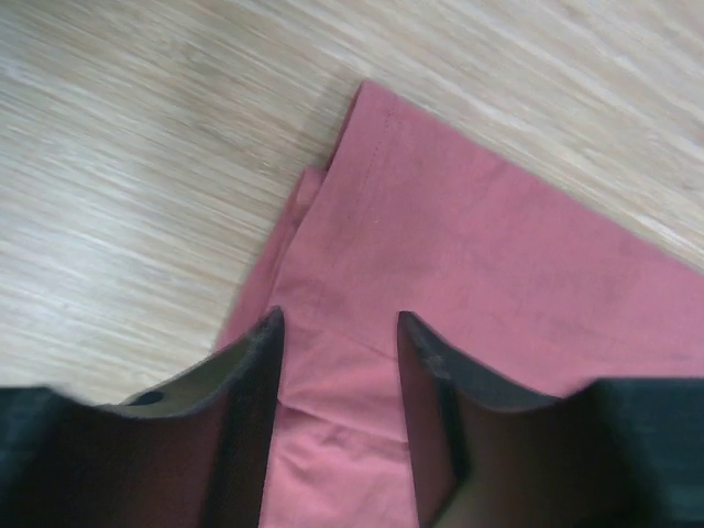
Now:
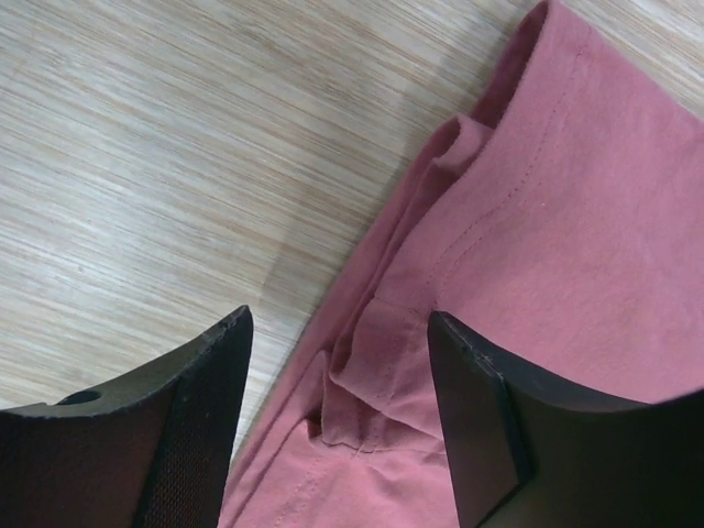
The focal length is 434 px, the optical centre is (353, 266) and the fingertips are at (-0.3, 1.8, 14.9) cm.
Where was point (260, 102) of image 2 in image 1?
[212, 177]
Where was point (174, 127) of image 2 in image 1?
[145, 195]
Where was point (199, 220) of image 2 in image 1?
[164, 265]
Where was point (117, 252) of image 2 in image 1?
[97, 292]
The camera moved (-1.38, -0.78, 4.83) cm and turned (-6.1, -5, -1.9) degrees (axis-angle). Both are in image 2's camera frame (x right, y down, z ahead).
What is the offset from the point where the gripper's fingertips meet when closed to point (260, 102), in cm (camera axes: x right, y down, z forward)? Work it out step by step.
Match in image 1: (212, 177)
Lens distortion: small
Without the rotation = (212, 177) rotated by (6.1, 5, 1.9) degrees = (253, 126)
Disparity in y = 126 - 102 = 24 px
Pixels from centre = 126 - 266 = -140 px
Depth = (focal length · move down - pixels from centre · move ahead) / disparity = (434 · (-0.78) - (-140) · 4.83) / 24 = (-338.52 - (-676.2)) / 24 = 337.68 / 24 = 14.1 cm
Right of the camera = (x - centre x) · depth / focal length = (260 - 353) · 14.1 / 434 = -3.0 cm
Down from the camera = (y - centre y) · depth / focal length = (102 - 266) · 14.1 / 434 = -5.3 cm
Offset = (right, down, depth) - fingertips = (-3.0, -5.3, 14.1) - (-0.3, 1.8, 14.9) = (-2.7, -7.1, -0.8) cm
Is that point where the fingertips would close? no
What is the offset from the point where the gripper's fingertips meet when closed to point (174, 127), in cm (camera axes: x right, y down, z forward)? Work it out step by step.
Match in image 1: (145, 195)
Lens distortion: small
Without the rotation = (145, 195) rotated by (6.1, 5, 1.9) degrees = (189, 144)
Disparity in y = 144 - 127 = 17 px
Pixels from centre = 144 - 266 = -122 px
Depth = (focal length · move down - pixels from centre · move ahead) / disparity = (434 · (-0.78) - (-122) · 4.83) / 17 = (-338.52 - (-589.26)) / 17 = 250.74 / 17 = 14.7 cm
Right of the camera = (x - centre x) · depth / focal length = (174 - 353) · 14.7 / 434 = -6.1 cm
Down from the camera = (y - centre y) · depth / focal length = (127 - 266) · 14.7 / 434 = -4.7 cm
Offset = (right, down, depth) - fingertips = (-6.1, -4.7, 14.7) - (-0.3, 1.8, 14.9) = (-5.8, -6.5, -0.2) cm
Is that point where the fingertips would close? no
